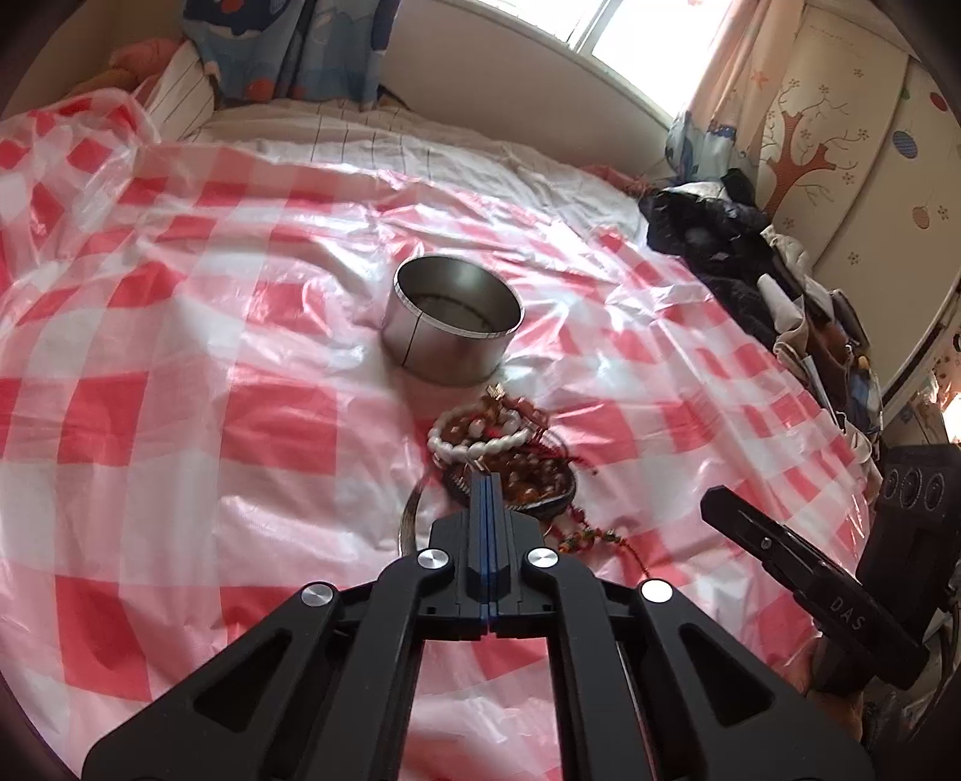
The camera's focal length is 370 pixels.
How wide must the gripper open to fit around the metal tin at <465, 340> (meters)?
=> 0.087
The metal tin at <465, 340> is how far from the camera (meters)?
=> 0.233
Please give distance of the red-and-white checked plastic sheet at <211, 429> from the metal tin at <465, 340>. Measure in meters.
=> 0.157
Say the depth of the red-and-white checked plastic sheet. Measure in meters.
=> 0.135
